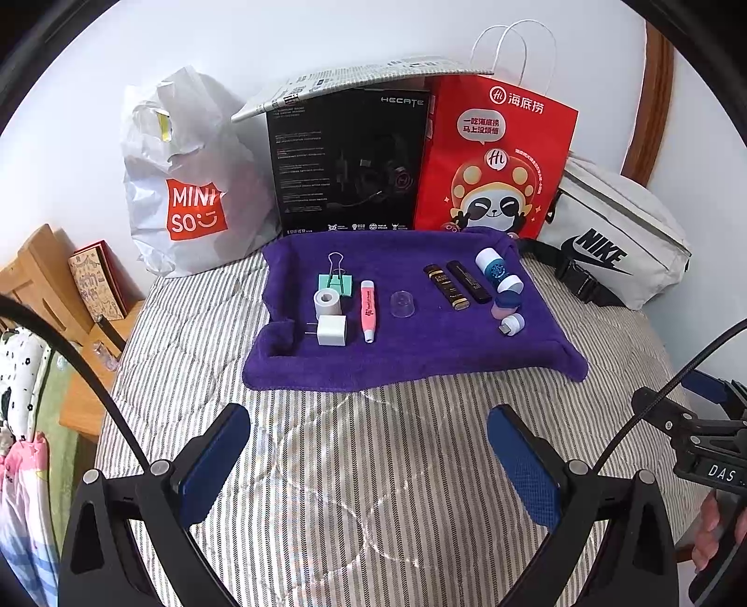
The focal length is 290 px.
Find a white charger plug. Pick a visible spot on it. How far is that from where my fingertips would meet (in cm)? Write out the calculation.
Where the fingertips would meet: at (368, 398), depth: about 13.1 cm
White charger plug: at (332, 330), depth: about 29.1 cm
Ahead = object depth - fingertip depth = 29.1 - 13.1 = 16.0 cm
Right of the fingertips: about -3.7 cm
Down from the fingertips: about -2.8 cm
Distance = sqrt(ahead^2 + right^2 + down^2) = sqrt(16.0^2 + (-3.7)^2 + (-2.8)^2) = 16.7 cm
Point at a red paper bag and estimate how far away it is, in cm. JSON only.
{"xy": [495, 154], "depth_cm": 32.6}
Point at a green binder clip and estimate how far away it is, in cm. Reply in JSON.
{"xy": [335, 280], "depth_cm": 34.8}
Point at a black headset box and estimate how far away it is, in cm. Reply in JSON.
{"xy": [348, 164], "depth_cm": 34.7}
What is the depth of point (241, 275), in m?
0.387
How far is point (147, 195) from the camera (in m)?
0.269
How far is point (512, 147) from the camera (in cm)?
31.5
